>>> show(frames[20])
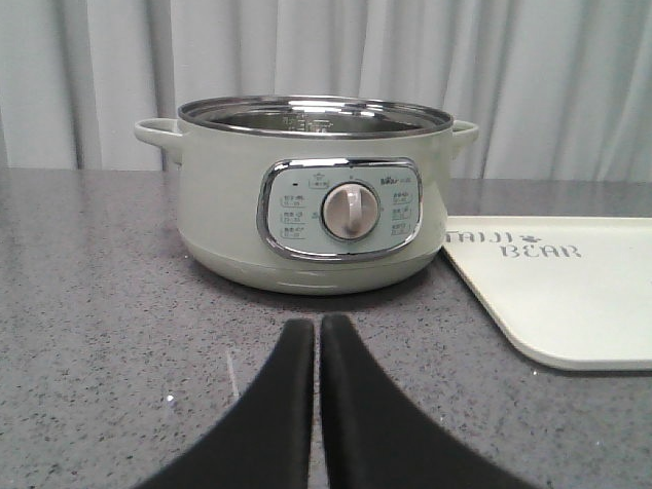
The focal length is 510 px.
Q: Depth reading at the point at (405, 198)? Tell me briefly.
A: The point at (405, 198) sits 37.0 cm from the camera.
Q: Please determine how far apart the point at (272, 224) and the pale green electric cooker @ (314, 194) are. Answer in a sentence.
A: The distance of the point at (272, 224) from the pale green electric cooker @ (314, 194) is about 3.7 cm.
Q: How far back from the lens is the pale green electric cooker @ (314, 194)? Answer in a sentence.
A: Seen from the camera, the pale green electric cooker @ (314, 194) lies at a depth of 34.8 cm.
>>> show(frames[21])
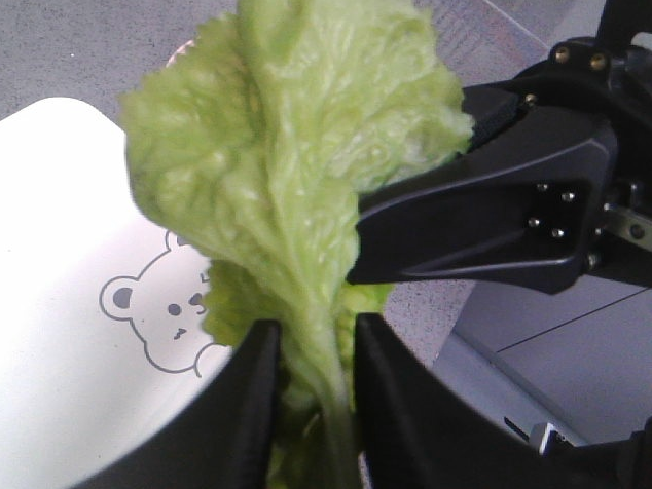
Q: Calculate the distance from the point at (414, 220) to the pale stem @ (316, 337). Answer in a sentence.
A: Measured in 3D, the distance from the point at (414, 220) to the pale stem @ (316, 337) is 4.7 cm.
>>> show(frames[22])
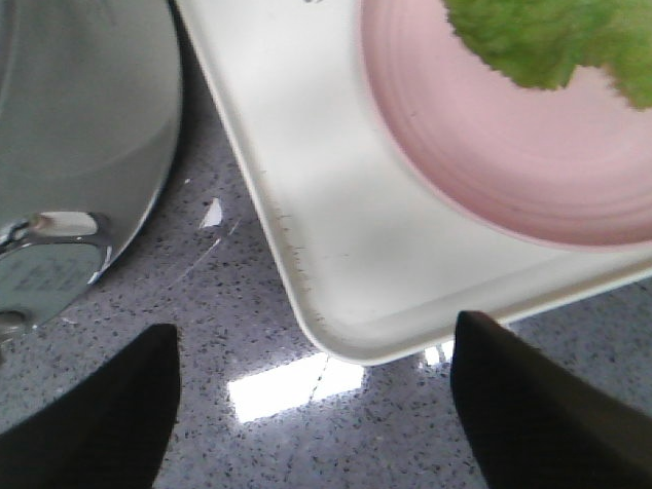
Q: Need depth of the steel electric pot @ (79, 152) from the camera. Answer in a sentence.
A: Relative to the camera, the steel electric pot @ (79, 152) sits at a depth of 18.1 cm.
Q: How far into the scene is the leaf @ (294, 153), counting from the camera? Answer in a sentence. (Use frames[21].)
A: The leaf @ (294, 153) has a depth from the camera of 11.5 cm.
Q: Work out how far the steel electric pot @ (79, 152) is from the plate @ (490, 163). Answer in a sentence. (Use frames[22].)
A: As the crow flies, the steel electric pot @ (79, 152) to the plate @ (490, 163) is 18.4 cm.
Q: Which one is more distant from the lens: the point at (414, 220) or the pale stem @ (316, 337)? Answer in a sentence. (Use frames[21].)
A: When the point at (414, 220) and the pale stem @ (316, 337) are compared by camera distance, the farther is the point at (414, 220).
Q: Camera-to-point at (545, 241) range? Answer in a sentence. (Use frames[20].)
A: The range from the camera to the point at (545, 241) is 54.1 cm.
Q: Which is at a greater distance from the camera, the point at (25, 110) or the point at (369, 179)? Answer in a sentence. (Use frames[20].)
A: Between the point at (25, 110) and the point at (369, 179), the more distant from the lens is the point at (25, 110).
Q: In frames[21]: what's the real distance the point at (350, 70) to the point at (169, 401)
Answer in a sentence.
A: Measured in 3D, the distance from the point at (350, 70) to the point at (169, 401) is 30.4 cm.
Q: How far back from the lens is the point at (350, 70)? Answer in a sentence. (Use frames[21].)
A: Looking through the camera, the point at (350, 70) is about 12.3 cm away.
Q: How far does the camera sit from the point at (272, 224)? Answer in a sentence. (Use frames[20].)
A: The range from the camera to the point at (272, 224) is 35.6 cm.
